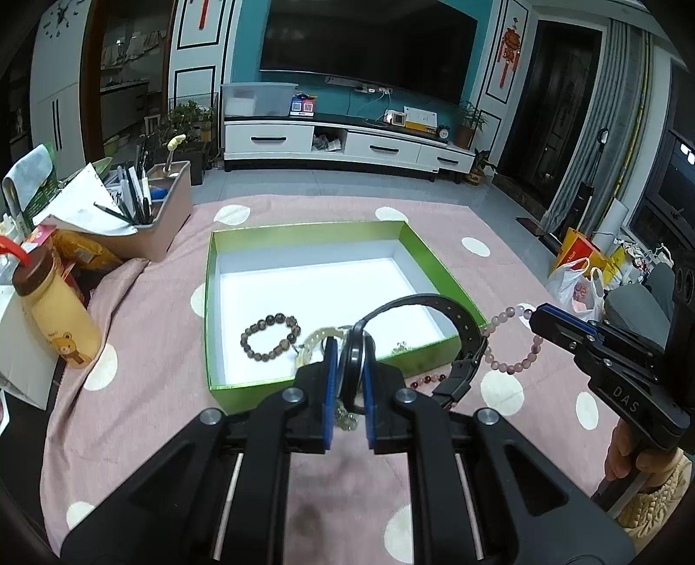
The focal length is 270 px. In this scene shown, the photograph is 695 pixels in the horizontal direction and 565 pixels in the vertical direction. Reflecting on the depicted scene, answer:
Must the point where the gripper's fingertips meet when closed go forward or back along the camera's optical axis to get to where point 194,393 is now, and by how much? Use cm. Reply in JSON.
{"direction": "forward", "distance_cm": 8.7}

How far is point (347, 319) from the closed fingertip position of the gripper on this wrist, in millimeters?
199

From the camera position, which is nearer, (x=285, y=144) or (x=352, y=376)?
(x=352, y=376)

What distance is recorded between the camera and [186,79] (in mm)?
1259

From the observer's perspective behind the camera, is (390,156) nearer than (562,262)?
No

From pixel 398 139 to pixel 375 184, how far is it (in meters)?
0.412

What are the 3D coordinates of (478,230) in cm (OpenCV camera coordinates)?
(32.1, -11.0, 59.5)

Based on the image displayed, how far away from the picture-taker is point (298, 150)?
1.666m

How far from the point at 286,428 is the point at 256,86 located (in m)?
1.819

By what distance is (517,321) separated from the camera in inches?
14.84

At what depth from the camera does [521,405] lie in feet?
0.858

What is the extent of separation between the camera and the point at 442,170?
2167 mm

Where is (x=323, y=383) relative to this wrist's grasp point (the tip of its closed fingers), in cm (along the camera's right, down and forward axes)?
(-0.8, 0.1, -4.7)

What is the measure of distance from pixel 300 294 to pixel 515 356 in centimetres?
32.2

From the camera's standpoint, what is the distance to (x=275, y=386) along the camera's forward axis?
0.185m

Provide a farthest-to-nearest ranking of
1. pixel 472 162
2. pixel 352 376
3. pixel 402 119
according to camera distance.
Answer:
pixel 472 162 > pixel 402 119 > pixel 352 376

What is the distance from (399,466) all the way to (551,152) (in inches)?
126.65

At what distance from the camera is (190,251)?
368 millimetres

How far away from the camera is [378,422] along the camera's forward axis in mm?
68

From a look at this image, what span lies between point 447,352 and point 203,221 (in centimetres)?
43.9

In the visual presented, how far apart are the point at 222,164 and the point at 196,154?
0.339 meters

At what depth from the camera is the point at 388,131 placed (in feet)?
5.638

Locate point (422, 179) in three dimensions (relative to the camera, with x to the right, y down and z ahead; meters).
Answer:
(0.647, -0.823, 2.124)

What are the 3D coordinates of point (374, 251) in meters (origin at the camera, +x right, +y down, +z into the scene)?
(0.042, -0.037, 0.413)

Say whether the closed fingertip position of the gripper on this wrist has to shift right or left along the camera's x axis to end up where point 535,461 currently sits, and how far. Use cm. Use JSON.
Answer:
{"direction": "right", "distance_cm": 4.7}

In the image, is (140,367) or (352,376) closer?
(352,376)

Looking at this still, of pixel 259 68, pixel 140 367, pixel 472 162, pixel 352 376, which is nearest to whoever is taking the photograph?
pixel 352 376
